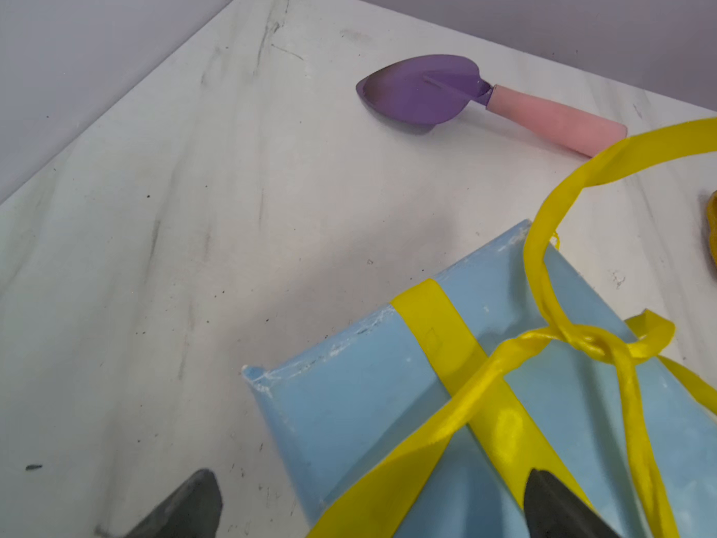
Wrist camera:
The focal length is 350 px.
In the tool frame, the light blue box @ (349, 397) is offset from the fingertips by 1.0 cm left, 0.6 cm up and 2.8 cm forward.
